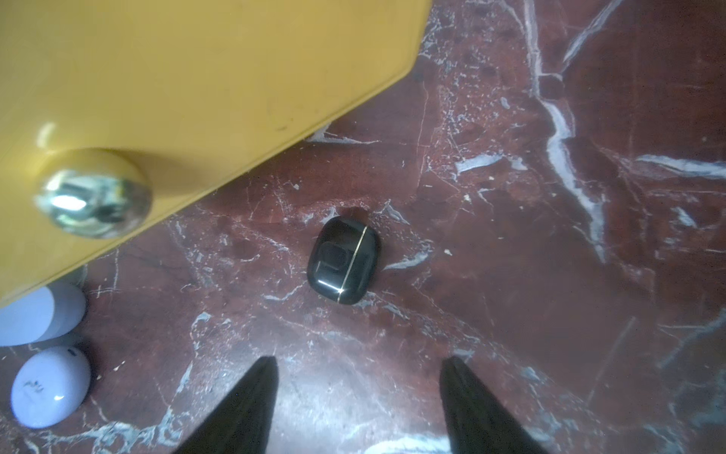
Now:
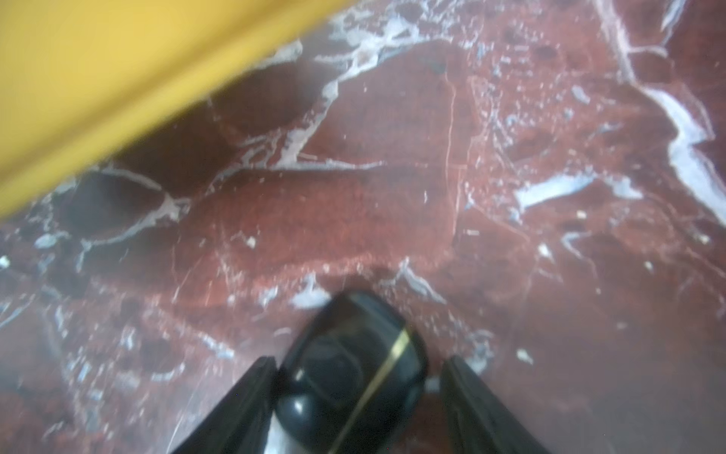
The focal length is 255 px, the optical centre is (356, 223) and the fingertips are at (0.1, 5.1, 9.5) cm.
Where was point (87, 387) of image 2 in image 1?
[202, 265]
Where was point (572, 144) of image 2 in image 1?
[494, 135]
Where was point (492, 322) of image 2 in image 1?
[433, 235]
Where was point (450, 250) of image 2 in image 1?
[415, 195]
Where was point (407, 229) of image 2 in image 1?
[390, 182]
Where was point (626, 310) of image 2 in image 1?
[505, 230]
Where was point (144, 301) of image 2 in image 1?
[231, 219]
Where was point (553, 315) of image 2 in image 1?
[466, 232]
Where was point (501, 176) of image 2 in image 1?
[449, 153]
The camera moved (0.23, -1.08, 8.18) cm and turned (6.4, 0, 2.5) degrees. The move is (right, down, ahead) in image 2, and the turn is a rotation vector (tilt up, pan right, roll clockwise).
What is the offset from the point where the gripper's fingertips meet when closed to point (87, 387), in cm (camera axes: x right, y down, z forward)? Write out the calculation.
Match in image 1: (202, 265)
Lens distortion: small
Corrected for the turn = (202, 265) rotated by (-6.4, 0, -2.5) degrees = (201, 302)
Disparity in x = 201 − 87 = 114 px
Pixels from centre = 201 − 356 = -155 px
Depth = (focal length × move right − pixels from centre × move ahead) ÷ disparity = (255 × 0.23 − (-155) × 8.18) ÷ 114 = (58.65 − (-1267.9)) ÷ 114 = 1326.55 ÷ 114 = 11.6 cm
Right of the camera ≈ -12.3 cm
Down from the camera ≈ 6.9 cm
Offset = (right, down, depth) − fingertips = (-12.3, 6.9, 11.6) − (0.1, 5.1, 9.5) = (-12.4, 1.8, 2.1) cm
If I closed now, would that point be between the fingertips? no
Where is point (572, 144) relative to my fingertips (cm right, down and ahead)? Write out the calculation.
Match in image 1: (494, 135)
Lens distortion: small
Corrected for the turn = (494, 135) rotated by (-6.4, 0, -2.5) degrees = (486, 160)
Disparity in x = 486 − 572 = -86 px
Pixels from centre = 486 − 356 = 130 px
Depth = (focal length × move right − pixels from centre × move ahead) ÷ disparity = (255 × 0.23 − 130 × 8.18) ÷ (-86) = (58.65 − 1063.4) ÷ (-86) = -1004.75 ÷ (-86) = 11.7 cm
Right of the camera ≈ 10.0 cm
Down from the camera ≈ -3.3 cm
Offset = (right, down, depth) − fingertips = (10.0, -3.3, 11.7) − (0.1, 5.1, 9.5) = (9.9, -8.4, 2.2) cm
If I closed now, would that point be between the fingertips? no
